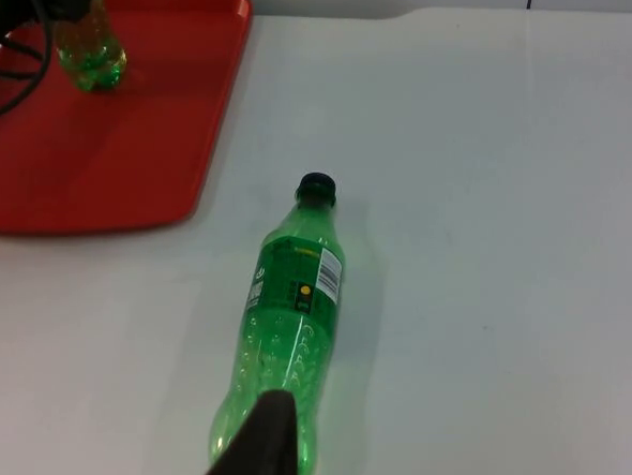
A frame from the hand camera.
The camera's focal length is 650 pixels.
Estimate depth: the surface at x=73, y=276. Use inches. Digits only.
20.1
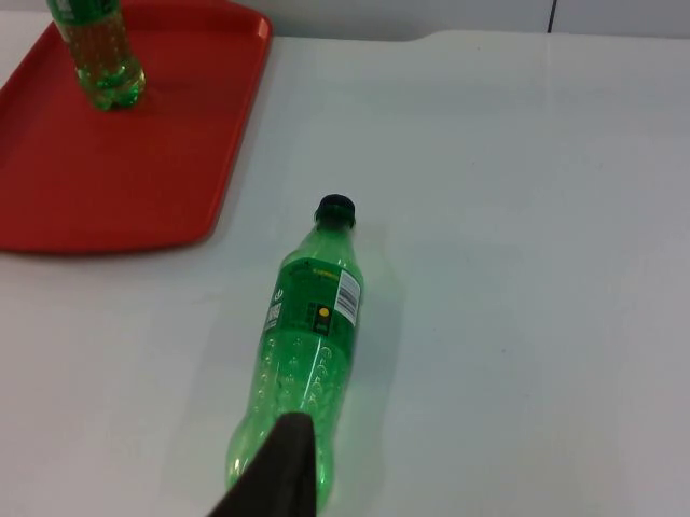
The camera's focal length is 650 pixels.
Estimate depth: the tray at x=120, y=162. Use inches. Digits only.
23.8
